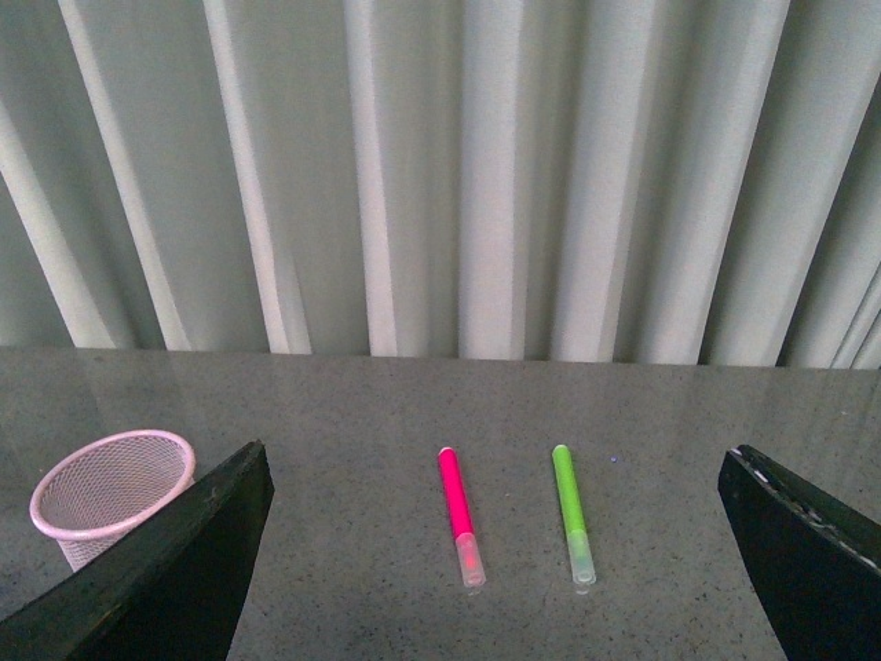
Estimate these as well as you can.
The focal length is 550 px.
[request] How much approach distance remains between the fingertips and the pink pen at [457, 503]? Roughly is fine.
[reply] 0.23 m
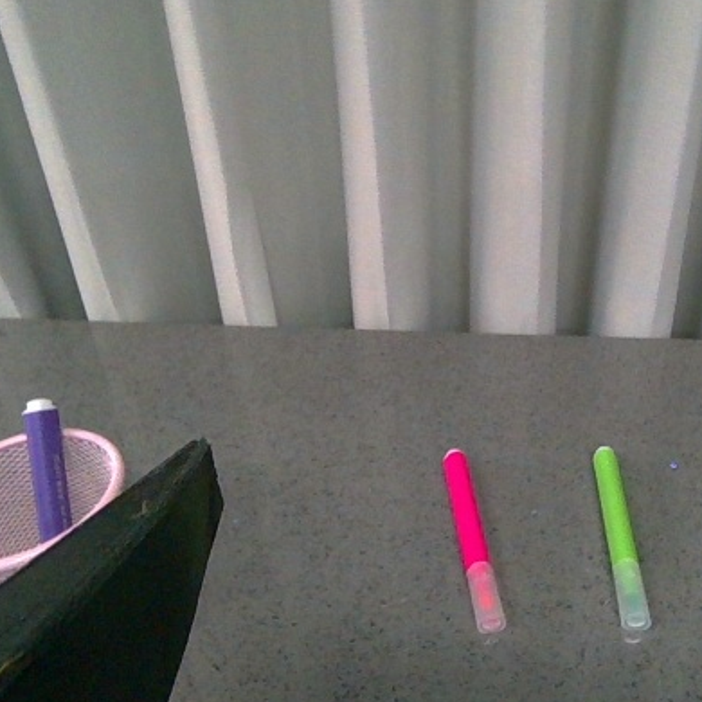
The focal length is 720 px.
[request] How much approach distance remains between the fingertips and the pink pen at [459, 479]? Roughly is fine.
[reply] 0.27 m
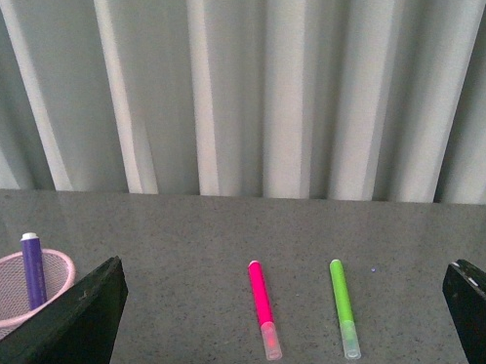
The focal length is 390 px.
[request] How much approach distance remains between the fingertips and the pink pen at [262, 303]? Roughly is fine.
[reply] 0.23 m
